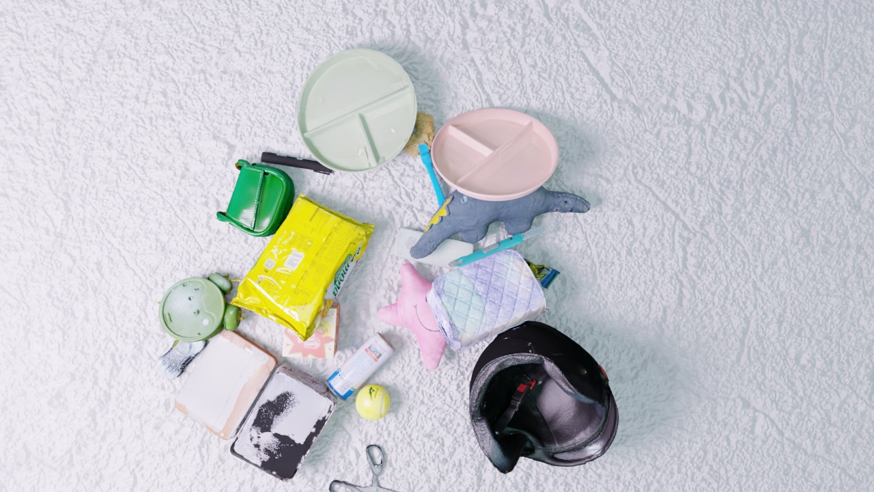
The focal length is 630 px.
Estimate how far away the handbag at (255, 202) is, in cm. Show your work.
Opposite edges: (270, 166), (245, 232)
Actual span parallel to the image plane ~ 13.0 cm
Span in pixels = sqrt((270 - 245)**2 + (232 - 166)**2) = 71 px
Depth = focal length * actual span / span in pixels = 630 * 13.0 / 71 = 115.4 cm
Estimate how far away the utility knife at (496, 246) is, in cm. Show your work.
Opposite edges: (449, 266), (543, 229)
Actual span parallel to the image plane ~ 18.8 cm
Span in pixels = sqrt((543 - 449)**2 + (266 - 229)**2) = 101 px
Depth = focal length * actual span / span in pixels = 630 * 18.8 / 101 = 117.3 cm
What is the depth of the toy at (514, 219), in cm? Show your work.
Opposite edges: (411, 249), (590, 205)
Actual span parallel to the image plane ~ 34.3 cm
Span in pixels = sqrt((590 - 411)**2 + (249 - 205)**2) = 184 px
Depth = focal length * actual span / span in pixels = 630 * 34.3 / 184 = 117.4 cm
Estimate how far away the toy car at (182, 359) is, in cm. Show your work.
Opposite edges: (203, 340), (169, 379)
Actual span parallel to the image plane ~ 9.5 cm
Span in pixels = sqrt((203 - 169)**2 + (379 - 340)**2) = 52 px
Depth = focal length * actual span / span in pixels = 630 * 9.5 / 52 = 115.1 cm
